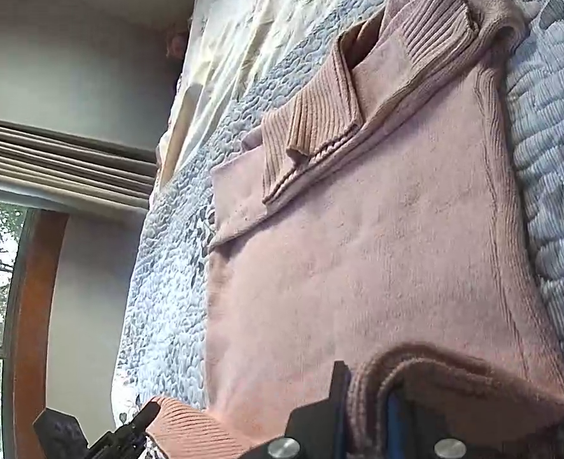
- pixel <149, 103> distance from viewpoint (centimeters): 187
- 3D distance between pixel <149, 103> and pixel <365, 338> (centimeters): 191
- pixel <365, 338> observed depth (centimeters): 27
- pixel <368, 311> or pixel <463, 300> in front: pixel <463, 300>
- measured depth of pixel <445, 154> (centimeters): 25
